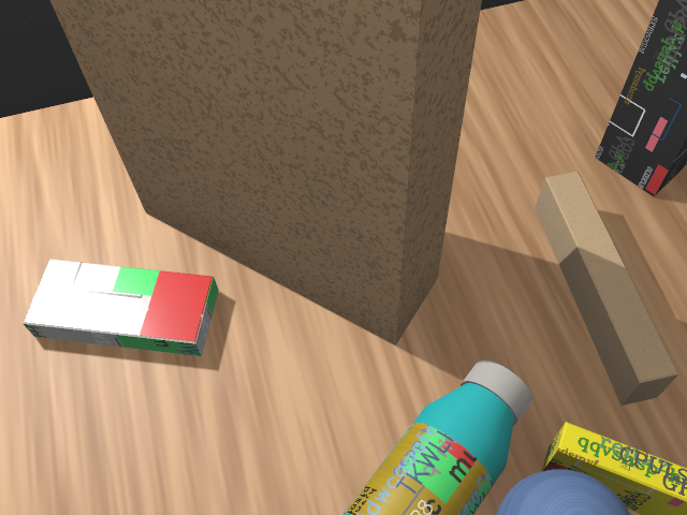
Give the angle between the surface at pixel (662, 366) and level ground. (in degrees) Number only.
0

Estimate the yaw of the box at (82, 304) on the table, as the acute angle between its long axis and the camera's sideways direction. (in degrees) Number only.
8

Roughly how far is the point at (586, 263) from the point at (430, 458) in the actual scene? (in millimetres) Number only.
131

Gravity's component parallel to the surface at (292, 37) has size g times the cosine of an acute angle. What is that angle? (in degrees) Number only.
0

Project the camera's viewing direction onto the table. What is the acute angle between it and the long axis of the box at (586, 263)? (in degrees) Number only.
10

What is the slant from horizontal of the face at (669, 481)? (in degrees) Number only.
0

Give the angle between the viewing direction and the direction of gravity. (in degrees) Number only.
32

